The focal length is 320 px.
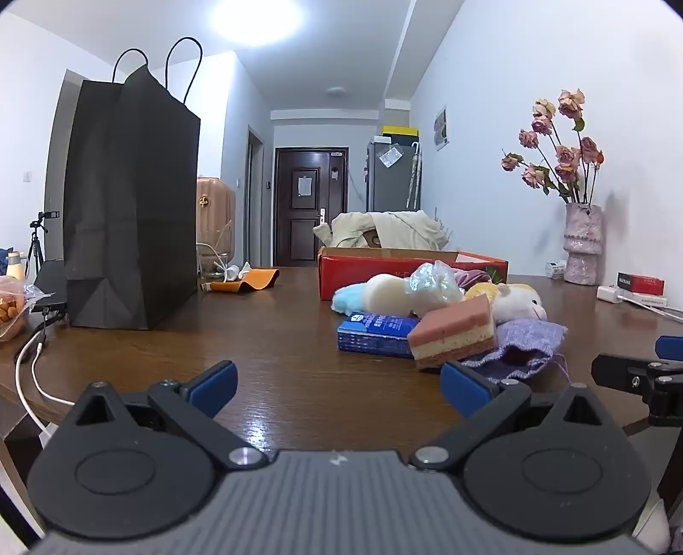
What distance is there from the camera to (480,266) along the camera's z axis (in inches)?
19.55

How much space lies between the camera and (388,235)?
1.396m

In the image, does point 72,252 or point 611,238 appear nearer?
point 72,252

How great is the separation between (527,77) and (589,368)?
4.541 feet

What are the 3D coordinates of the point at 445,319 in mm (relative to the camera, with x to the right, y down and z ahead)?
(87, 28, 256)

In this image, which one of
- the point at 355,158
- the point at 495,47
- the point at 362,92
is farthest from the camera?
the point at 355,158

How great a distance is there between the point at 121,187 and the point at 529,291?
47.1 centimetres

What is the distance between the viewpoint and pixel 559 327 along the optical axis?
0.254m

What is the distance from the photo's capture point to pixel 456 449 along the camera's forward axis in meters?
0.060

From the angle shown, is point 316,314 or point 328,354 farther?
point 316,314

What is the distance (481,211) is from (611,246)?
107.0 centimetres

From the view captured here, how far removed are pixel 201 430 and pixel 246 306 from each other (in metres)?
0.399

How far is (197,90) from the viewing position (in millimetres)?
2561

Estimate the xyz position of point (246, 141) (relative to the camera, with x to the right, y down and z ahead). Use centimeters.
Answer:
(-112.5, -172.5, 344.5)

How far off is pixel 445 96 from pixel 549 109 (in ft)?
5.932

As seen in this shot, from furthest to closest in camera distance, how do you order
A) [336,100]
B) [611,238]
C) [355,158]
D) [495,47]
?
[355,158] > [336,100] > [495,47] > [611,238]

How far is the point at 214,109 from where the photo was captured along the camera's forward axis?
8.551ft

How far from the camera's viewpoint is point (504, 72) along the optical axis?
1.186m

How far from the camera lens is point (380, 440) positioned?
166 millimetres

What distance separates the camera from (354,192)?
4849 millimetres

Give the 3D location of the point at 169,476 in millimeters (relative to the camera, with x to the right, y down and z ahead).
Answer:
(-32, 36, 46)

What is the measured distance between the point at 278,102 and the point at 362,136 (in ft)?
4.662

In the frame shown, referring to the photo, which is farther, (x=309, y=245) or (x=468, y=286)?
(x=309, y=245)
